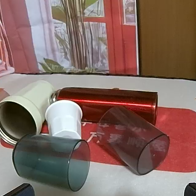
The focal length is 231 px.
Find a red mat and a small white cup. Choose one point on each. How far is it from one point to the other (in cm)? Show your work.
Red mat: pixel (182, 140), depth ≈ 36.9 cm
Small white cup: pixel (63, 120), depth ≈ 35.1 cm
Gap across the image ≈ 19.3 cm
Depth gap = 36.9 − 35.1 = 1.8 cm
Total distance = √(gap across the image² + depth gap²) = √(19.3² + 1.8²) = 19.4 cm
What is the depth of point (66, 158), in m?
0.263
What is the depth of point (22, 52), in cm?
81.5
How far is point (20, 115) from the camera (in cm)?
41.1
